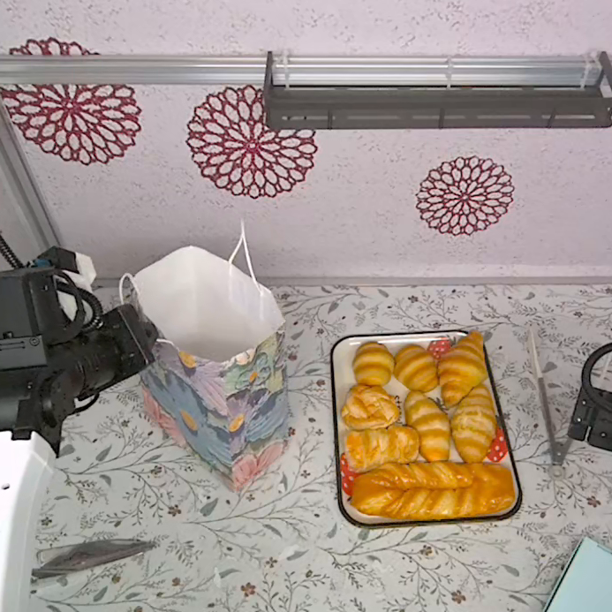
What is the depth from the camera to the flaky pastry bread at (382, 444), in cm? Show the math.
Edge pixels: (342, 451), (421, 438)
Real span ≈ 11.6 cm
Span in pixels = √((421 − 342)² + (451 − 438)²) = 80 px
Focal length ≈ 660 px
Distance = focal length × real span / span in pixels = 660 × 11.6 / 80 = 95.7 cm
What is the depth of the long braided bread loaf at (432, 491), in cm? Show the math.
Edge pixels: (350, 491), (515, 491)
Real span ≈ 23.4 cm
Span in pixels = 515 − 350 = 165 px
Distance = focal length × real span / span in pixels = 660 × 23.4 / 165 = 93.6 cm
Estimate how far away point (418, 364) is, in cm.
106.9
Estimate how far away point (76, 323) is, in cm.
62.2
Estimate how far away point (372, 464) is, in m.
0.959
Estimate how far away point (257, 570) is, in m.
0.899
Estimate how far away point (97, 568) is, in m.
0.891
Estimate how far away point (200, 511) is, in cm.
94.9
